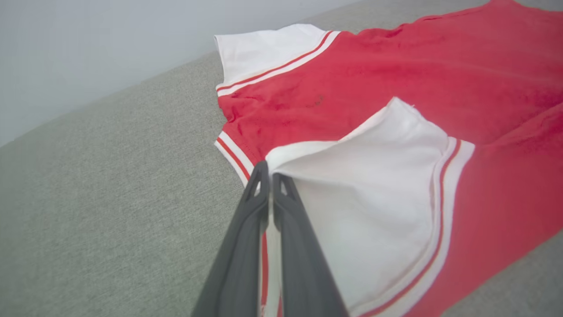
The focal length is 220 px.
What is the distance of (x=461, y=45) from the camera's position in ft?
0.787

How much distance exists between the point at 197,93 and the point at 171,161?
0.098m

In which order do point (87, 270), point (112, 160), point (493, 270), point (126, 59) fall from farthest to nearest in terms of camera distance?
point (126, 59)
point (112, 160)
point (87, 270)
point (493, 270)

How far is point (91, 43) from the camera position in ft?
1.231

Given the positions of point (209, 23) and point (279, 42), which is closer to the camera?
point (279, 42)

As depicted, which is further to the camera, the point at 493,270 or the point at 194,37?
the point at 194,37

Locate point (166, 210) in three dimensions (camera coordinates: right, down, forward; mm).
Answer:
(-94, 49, 173)

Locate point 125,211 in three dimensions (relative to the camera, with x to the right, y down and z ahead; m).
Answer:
(-0.132, 0.051, 0.177)

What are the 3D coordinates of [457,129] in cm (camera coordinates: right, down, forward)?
(15.0, -1.9, 17.9)

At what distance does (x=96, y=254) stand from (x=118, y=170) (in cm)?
7.8

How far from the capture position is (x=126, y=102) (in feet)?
0.905

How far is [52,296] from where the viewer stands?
5.76 inches

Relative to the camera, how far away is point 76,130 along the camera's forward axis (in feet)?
0.839

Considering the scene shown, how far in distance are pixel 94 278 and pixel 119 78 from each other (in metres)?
0.429

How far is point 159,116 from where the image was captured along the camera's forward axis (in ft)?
0.795

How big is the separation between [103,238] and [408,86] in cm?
30.5

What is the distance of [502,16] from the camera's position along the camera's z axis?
0.872ft

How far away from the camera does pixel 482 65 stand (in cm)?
21.6

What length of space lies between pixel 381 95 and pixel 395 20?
163 millimetres

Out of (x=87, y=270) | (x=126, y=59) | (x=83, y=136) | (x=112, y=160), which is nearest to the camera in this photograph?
(x=87, y=270)

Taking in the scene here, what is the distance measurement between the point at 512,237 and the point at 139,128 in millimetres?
342

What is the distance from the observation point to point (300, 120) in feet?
0.640

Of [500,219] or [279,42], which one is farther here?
[279,42]
